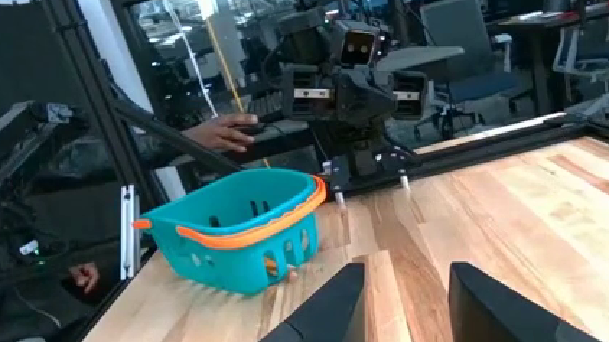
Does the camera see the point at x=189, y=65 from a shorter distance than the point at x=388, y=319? No
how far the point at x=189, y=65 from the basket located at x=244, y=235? About 10.6 feet
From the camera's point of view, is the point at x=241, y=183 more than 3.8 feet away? No
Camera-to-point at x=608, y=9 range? About 7.3 feet
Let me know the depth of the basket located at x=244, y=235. About 1.5 feet
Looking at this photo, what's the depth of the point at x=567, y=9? About 8.3 feet
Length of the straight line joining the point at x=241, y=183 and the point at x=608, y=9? About 7.8 feet
